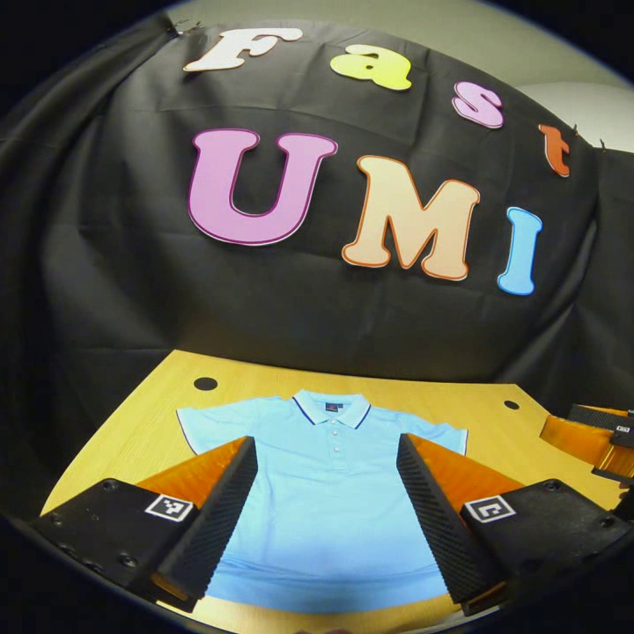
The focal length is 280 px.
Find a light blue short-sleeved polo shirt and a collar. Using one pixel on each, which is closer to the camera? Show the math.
Light blue short-sleeved polo shirt: at (329, 534), depth ≈ 26.7 cm
Collar: at (310, 401), depth ≈ 54.3 cm
Compare the depths: 26.7 < 54.3
Closer to the camera: light blue short-sleeved polo shirt
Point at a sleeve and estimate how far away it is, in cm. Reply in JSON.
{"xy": [212, 425], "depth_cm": 42.9}
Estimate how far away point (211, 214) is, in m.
0.518
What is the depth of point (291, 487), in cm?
34.0
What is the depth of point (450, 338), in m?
0.687
